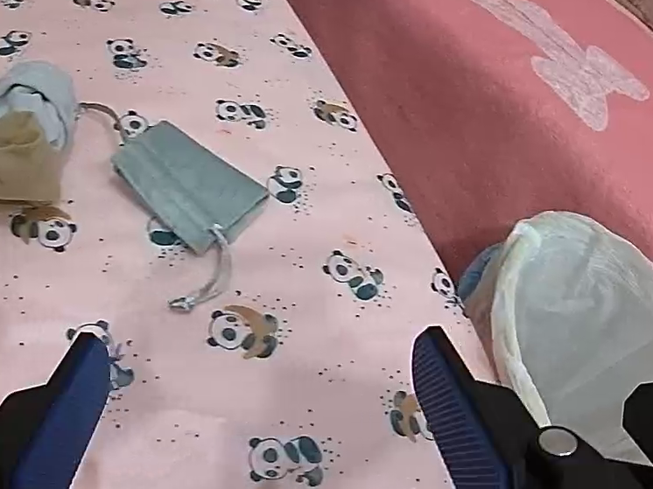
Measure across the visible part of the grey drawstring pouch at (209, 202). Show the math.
Physical size ≈ 6.1 cm
Edges: (157, 223), (259, 182)
Size in the image = √((259 − 157)² + (223 − 182)²) = 110 px
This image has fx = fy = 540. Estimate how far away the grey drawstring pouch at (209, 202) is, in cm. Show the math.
Distance = focal length × physical size ÷ size in the image = 540 × 6.1 ÷ 110 = 29.9 cm
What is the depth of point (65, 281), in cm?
24.9
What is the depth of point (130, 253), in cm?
27.2
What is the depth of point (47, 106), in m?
0.262
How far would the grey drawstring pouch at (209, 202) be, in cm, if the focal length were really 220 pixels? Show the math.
Distance = focal length × physical size ÷ size in the image = 220 × 6.1 ÷ 110 = 12.2 cm
